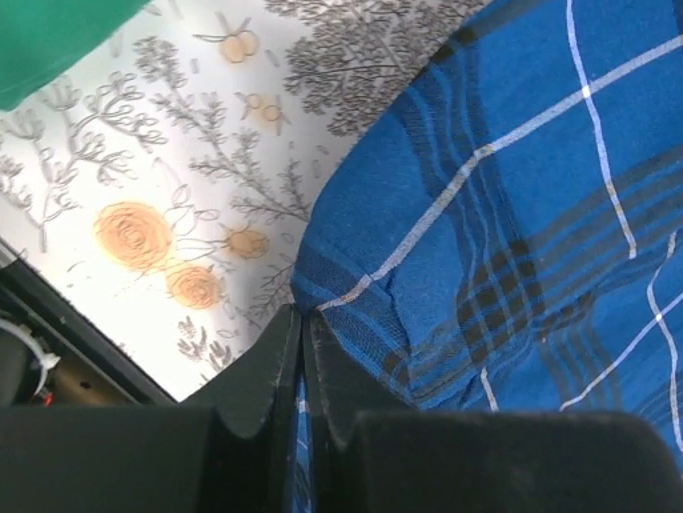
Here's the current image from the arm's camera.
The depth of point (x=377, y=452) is 3.2 centimeters.
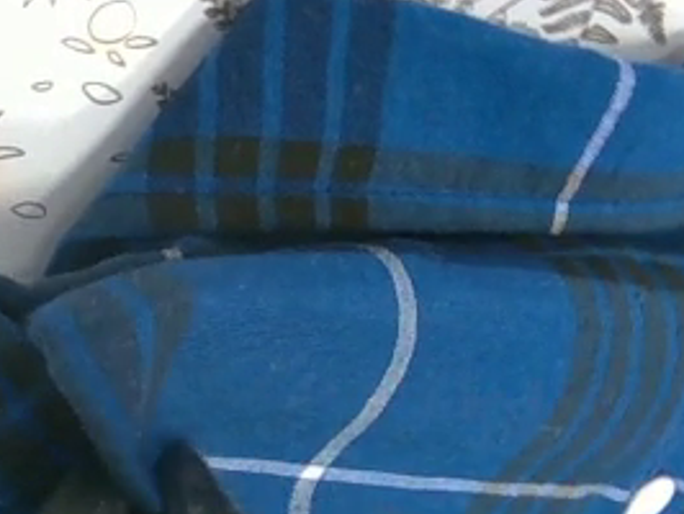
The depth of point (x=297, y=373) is 15.3 centimeters.
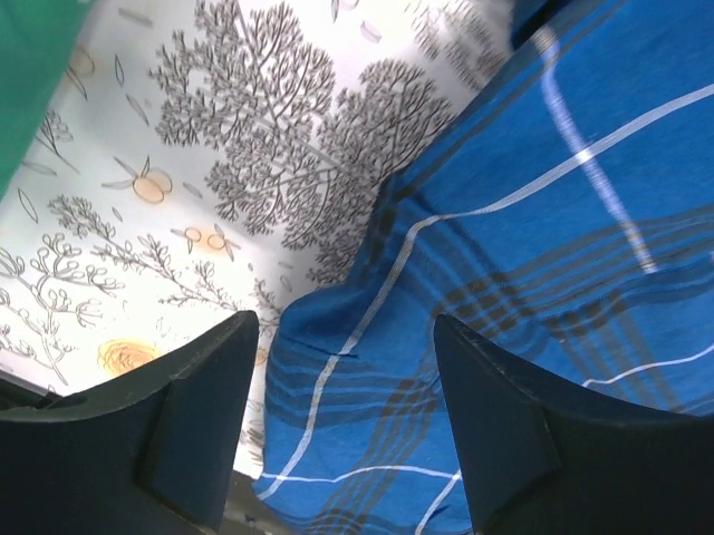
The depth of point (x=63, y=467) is 5.2 centimeters.
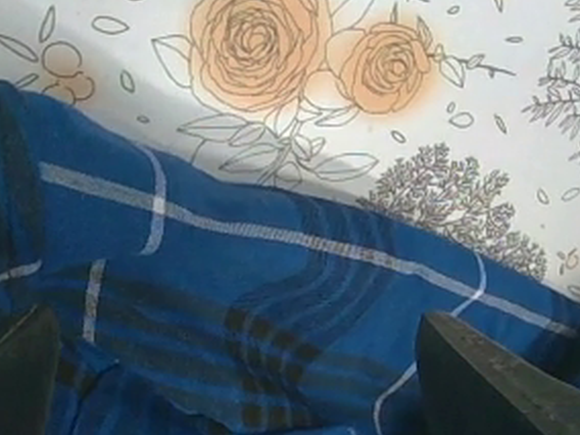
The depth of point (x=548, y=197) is 27.9 centimeters.
